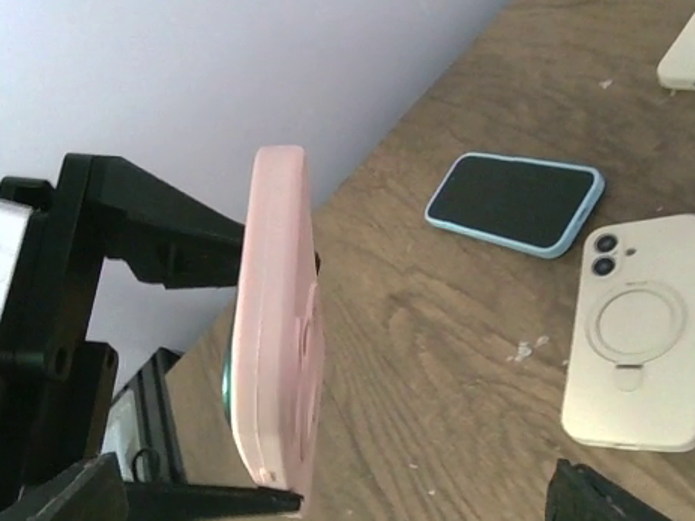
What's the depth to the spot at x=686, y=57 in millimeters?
about 444 millimeters
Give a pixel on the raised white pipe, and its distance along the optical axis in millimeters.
This photo doesn't show any raised white pipe.
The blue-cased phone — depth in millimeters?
about 475 millimeters
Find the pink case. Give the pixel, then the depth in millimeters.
x=281, y=334, 123 millimeters
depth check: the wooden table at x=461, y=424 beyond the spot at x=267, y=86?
no
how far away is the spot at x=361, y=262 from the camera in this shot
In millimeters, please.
about 587 millimeters
